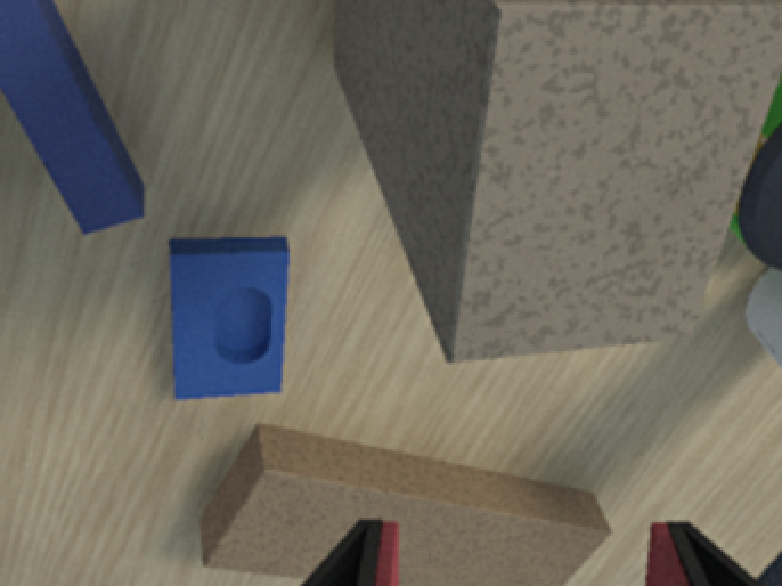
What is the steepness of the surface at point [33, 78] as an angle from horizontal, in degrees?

0 degrees

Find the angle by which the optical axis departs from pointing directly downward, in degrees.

40 degrees

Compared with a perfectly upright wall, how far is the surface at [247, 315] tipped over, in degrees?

90 degrees

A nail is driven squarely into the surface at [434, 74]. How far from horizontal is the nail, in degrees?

0 degrees

